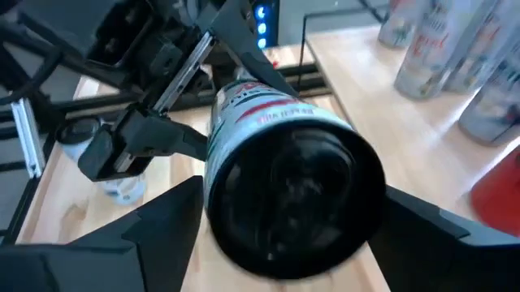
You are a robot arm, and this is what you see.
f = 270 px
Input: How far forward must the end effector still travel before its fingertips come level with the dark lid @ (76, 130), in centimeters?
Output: around 22.4 cm
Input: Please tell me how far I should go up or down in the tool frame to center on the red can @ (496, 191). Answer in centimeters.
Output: down: 6.4 cm
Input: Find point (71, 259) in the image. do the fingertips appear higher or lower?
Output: higher
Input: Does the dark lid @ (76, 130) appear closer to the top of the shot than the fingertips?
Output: yes
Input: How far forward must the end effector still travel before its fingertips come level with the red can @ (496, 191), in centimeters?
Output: around 10.3 cm
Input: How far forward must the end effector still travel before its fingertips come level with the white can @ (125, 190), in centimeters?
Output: around 25.4 cm
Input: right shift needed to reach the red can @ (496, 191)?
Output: yes
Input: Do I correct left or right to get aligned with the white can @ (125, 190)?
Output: left
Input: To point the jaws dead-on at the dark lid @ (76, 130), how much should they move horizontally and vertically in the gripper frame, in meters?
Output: left: 0.244 m, down: 0.047 m
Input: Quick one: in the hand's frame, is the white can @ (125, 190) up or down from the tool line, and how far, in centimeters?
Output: down: 15.2 cm
